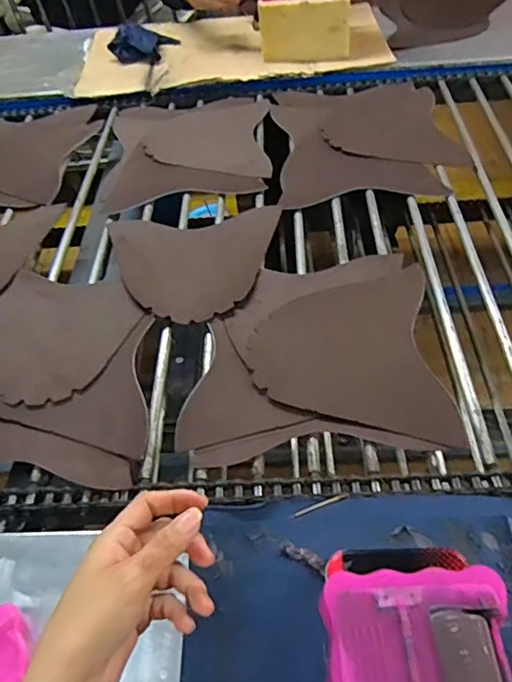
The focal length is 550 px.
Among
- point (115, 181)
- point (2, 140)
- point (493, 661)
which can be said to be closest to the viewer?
point (493, 661)

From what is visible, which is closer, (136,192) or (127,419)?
(127,419)

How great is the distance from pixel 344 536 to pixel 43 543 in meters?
0.276

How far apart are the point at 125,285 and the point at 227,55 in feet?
2.126

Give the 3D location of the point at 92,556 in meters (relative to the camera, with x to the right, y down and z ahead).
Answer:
(-0.101, 0.133, 0.337)

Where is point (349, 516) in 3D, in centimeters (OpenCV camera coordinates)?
(8.4, 15.8, 49.1)

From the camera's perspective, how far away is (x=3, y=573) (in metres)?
0.486

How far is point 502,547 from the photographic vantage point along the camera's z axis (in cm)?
46.1

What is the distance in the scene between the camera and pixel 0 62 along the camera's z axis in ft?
3.882

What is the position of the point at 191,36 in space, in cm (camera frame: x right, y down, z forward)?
(-13.9, -65.3, 117.3)

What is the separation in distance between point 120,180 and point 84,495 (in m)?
0.544

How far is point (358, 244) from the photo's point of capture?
2.471 ft

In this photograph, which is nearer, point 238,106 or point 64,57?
point 238,106

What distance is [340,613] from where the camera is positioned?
1.060ft

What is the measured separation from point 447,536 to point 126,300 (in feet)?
1.504

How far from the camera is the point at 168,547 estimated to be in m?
0.342

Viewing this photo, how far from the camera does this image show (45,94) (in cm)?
109.3

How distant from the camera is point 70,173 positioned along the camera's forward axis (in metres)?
0.928

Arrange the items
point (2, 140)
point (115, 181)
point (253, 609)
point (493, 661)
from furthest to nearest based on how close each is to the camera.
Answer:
point (2, 140)
point (115, 181)
point (253, 609)
point (493, 661)

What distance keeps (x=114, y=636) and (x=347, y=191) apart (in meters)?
0.689

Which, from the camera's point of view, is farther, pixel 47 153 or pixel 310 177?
pixel 47 153

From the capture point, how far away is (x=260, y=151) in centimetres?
91.1

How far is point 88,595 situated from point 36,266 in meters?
0.566
